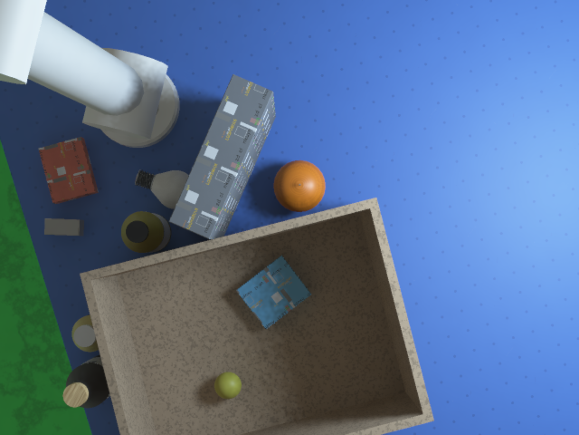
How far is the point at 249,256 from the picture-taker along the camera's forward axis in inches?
65.36

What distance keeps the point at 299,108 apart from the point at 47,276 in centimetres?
45.6

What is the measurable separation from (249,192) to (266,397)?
308mm

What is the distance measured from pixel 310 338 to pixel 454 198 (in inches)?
11.86

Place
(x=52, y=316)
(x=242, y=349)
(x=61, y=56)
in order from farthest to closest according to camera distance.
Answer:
(x=52, y=316) → (x=242, y=349) → (x=61, y=56)

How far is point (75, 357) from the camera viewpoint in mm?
1659

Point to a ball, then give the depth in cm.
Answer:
[227,385], 161.6 cm

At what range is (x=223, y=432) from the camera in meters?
1.654

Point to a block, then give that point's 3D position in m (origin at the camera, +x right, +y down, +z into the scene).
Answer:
(64, 227), at (-0.330, 0.014, 1.626)

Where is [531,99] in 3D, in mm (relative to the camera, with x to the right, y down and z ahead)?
(365, -178, 1669)

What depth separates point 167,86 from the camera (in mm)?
1634

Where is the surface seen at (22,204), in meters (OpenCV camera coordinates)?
(-0.402, -0.020, 1.664)

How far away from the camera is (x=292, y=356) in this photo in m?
1.657

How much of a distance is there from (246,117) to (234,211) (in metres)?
0.303

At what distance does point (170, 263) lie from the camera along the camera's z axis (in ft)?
5.445

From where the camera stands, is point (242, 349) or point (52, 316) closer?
point (242, 349)

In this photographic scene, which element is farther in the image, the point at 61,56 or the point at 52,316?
the point at 52,316

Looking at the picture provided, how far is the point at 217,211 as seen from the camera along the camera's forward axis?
1383 millimetres

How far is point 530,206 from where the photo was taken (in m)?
1.665
